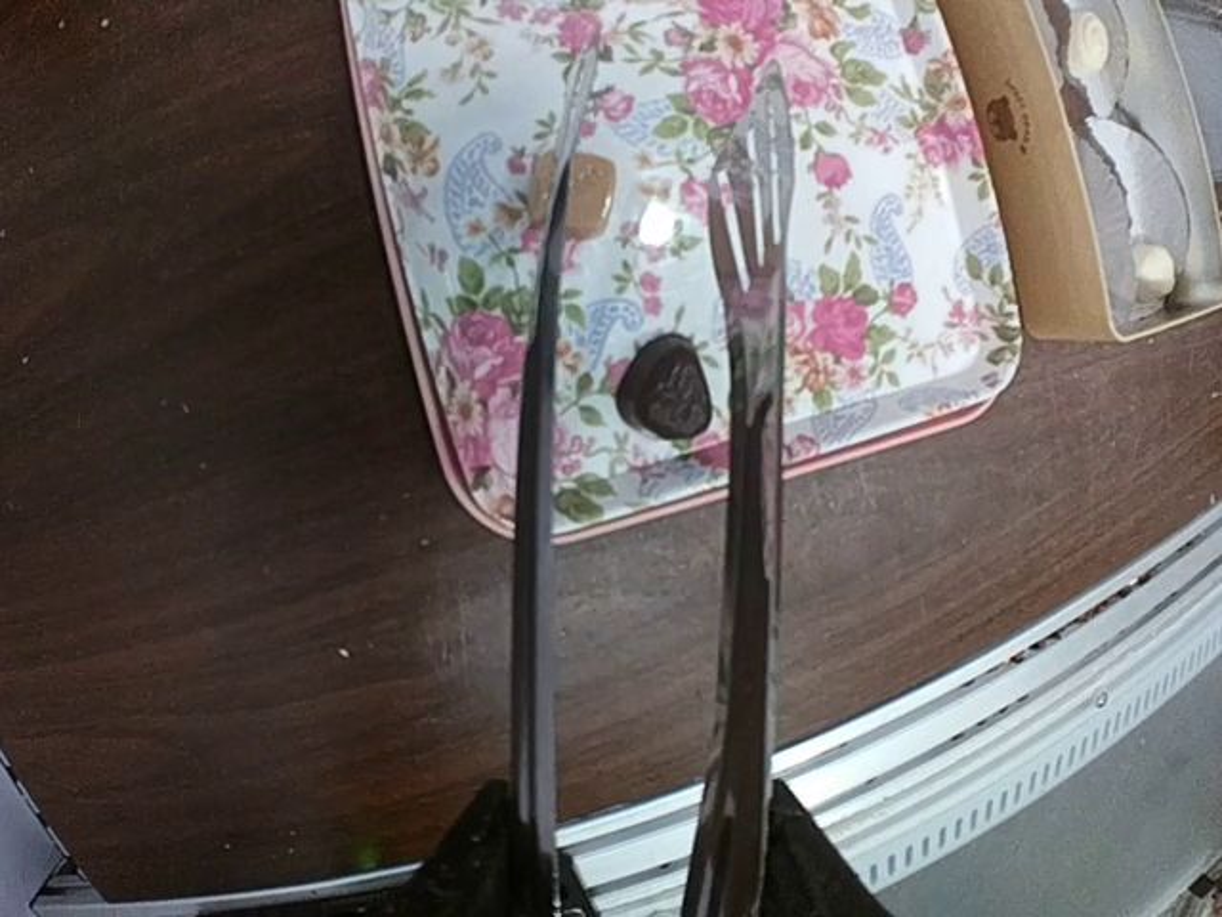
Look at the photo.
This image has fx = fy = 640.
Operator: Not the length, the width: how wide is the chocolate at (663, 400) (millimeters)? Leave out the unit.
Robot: 27
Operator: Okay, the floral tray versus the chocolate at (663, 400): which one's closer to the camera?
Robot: chocolate
